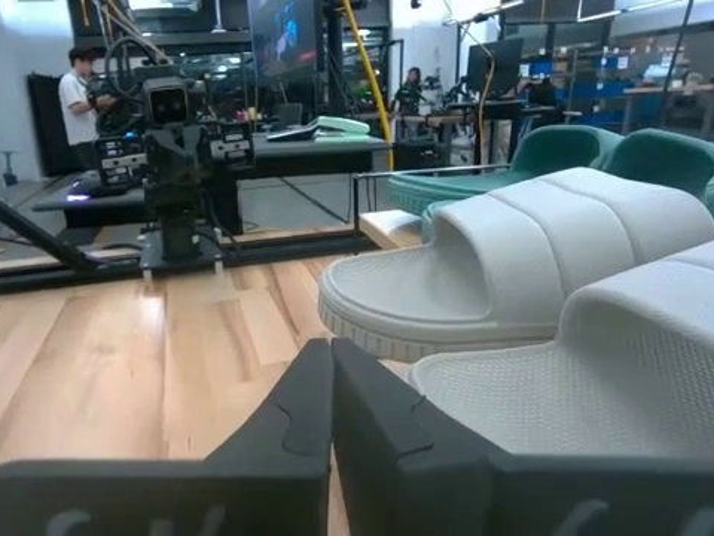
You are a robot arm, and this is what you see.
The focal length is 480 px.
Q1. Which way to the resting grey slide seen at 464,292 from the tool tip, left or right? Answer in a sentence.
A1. The resting grey slide seen at 464,292 lies to the gripper's right.

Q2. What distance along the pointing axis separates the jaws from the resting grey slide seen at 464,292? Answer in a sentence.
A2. Projected onto the approach axis, the distance from the fingertips to the resting grey slide seen at 464,292 comes to 7.7 centimeters.

